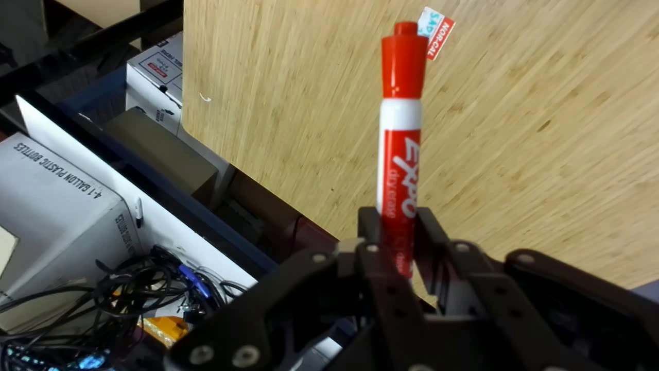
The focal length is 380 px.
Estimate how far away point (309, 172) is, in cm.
69.1
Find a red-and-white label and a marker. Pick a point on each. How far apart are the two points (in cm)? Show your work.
Red-and-white label: pixel (401, 139), depth ≈ 14.5 cm
Marker: pixel (403, 45), depth ≈ 13.6 cm
Difference in the image plane ≈ 3.3 cm
Depth difference = 14.5 − 13.6 = 0.9 cm
Total distance = √(difference in the image plane² + depth difference²) = √(3.3² + 0.9²) = 3.4 cm
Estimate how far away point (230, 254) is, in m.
0.81
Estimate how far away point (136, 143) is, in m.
0.94
